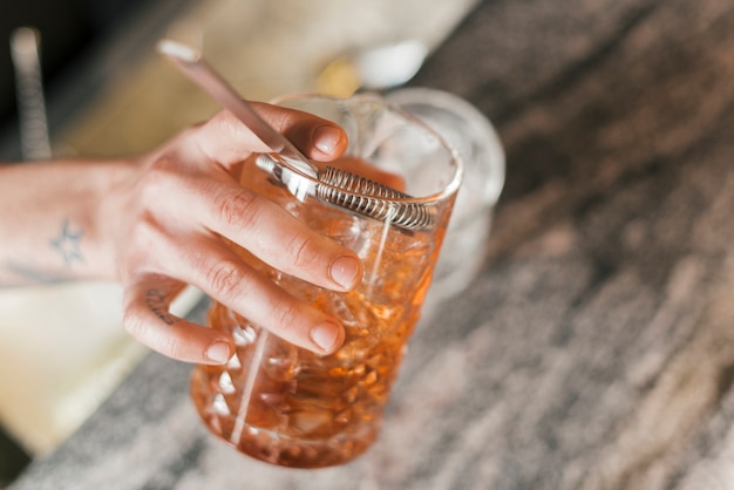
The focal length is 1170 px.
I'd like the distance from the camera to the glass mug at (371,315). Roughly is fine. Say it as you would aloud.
eighteen inches
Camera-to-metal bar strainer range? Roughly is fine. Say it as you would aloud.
seventeen inches
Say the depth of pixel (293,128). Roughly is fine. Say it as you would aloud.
eighteen inches
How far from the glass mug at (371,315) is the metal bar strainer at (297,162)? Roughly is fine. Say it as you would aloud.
three inches
